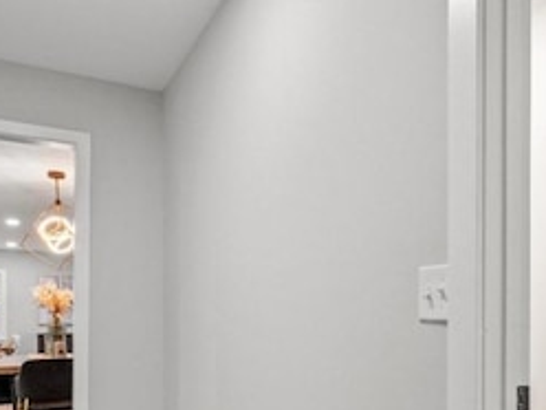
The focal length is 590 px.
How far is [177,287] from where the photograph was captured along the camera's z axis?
322cm

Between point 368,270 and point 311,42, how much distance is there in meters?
0.79

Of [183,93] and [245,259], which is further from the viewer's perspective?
[183,93]

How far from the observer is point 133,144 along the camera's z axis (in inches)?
143

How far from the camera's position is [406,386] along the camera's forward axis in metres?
1.30

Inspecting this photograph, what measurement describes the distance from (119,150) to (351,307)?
7.70ft

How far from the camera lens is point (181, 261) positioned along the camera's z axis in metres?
3.16

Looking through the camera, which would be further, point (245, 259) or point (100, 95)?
point (100, 95)

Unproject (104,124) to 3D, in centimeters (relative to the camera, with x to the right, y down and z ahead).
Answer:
(-91, -41, 358)

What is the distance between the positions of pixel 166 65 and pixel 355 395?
2368 millimetres

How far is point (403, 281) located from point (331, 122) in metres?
0.59

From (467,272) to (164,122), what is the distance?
111 inches

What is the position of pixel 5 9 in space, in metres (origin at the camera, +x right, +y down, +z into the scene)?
(-1.12, -0.80, 2.94)

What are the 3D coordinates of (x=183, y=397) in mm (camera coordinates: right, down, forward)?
(-453, 1002, 3005)

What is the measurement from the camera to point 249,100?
2.39m

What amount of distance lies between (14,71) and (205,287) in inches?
63.4

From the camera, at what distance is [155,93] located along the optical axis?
3.75m

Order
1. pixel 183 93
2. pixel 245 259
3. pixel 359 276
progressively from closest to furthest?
1. pixel 359 276
2. pixel 245 259
3. pixel 183 93

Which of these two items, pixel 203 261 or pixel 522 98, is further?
pixel 203 261

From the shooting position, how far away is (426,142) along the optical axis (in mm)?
1325

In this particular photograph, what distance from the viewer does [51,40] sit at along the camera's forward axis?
10.5 ft

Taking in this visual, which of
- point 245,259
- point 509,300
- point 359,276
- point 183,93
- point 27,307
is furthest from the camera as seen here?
point 27,307

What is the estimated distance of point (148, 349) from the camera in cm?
343
